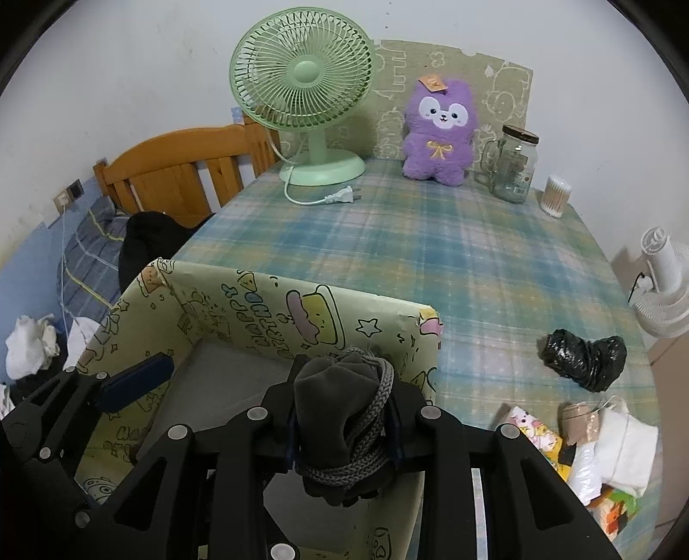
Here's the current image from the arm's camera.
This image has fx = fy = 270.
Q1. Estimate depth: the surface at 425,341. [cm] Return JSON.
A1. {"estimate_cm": 12.9}

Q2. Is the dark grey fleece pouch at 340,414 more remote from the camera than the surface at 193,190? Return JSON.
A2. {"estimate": false}

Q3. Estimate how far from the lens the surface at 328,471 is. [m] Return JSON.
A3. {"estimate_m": 0.071}

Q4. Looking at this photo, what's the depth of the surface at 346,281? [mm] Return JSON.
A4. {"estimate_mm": 276}

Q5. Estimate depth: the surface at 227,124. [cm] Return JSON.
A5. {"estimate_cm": 52.6}

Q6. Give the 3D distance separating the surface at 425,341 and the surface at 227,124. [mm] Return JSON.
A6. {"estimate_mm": 693}

